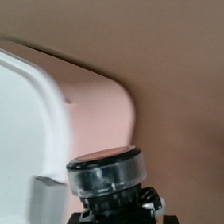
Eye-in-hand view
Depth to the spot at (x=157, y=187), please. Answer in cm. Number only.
38.9
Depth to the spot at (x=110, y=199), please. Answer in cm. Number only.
14.2
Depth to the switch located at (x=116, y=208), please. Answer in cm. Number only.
14.2
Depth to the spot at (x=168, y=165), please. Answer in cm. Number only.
37.3
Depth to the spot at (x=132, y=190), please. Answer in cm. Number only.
14.5
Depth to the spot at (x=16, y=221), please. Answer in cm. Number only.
30.9
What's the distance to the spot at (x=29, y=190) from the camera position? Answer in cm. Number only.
28.4
